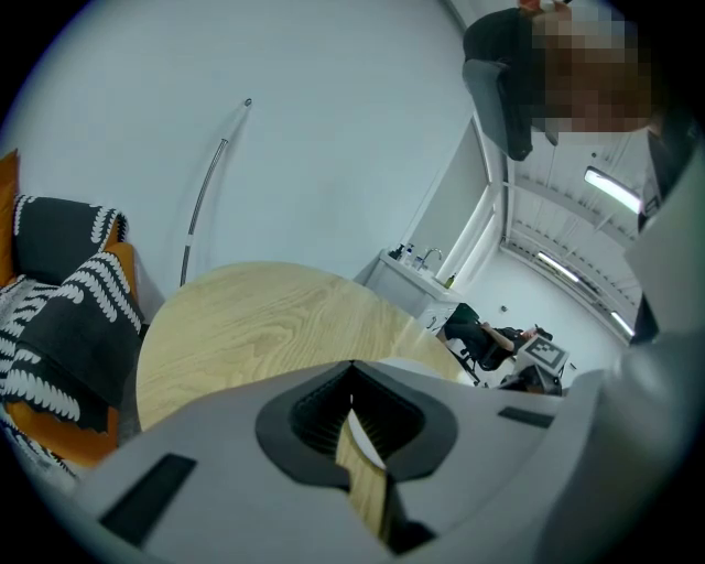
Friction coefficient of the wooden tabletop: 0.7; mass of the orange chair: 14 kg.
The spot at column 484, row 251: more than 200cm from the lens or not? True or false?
True
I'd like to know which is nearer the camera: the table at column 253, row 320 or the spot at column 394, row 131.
table at column 253, row 320
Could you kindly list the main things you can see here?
I can see a light wooden table, an orange chair with a black and white patterned cover, a white wall, a sink with a faucet, ceiling lights and some people.
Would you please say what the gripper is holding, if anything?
The gripper does not appear to be holding anything.
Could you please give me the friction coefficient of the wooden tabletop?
The friction coefficient of the wooden tabletop is 0.7.
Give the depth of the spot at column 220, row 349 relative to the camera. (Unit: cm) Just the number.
15.1
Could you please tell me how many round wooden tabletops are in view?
There is one round wooden tabletop in view.
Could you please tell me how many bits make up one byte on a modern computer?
One byte is made up of eight bits.
